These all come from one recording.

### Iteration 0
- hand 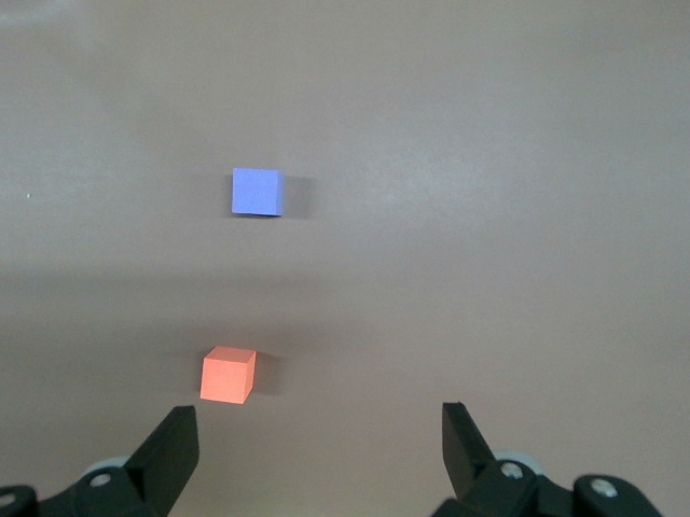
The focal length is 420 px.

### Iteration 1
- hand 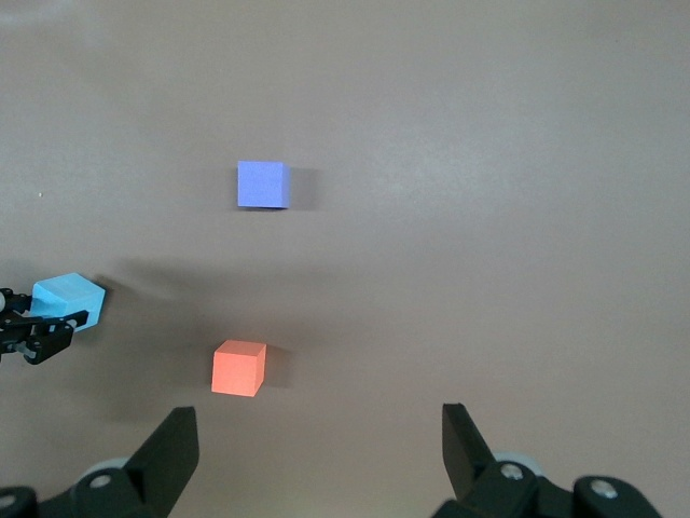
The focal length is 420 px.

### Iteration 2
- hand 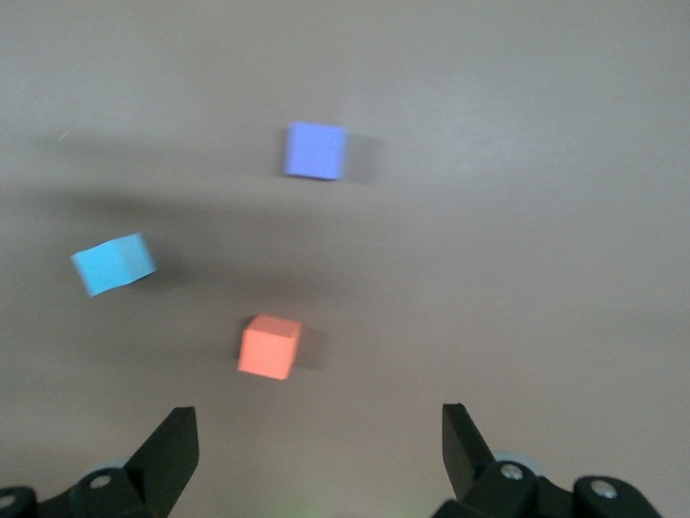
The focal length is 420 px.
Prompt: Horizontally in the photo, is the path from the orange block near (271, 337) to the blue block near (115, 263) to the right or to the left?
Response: Left

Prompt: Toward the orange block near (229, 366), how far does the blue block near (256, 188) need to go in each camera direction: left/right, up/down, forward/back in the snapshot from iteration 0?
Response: Left: 46 mm, down: 245 mm and forward: 29 mm

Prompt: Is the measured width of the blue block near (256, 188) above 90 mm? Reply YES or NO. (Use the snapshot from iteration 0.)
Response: NO

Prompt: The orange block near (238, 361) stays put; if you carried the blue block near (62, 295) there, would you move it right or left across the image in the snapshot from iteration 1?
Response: Right

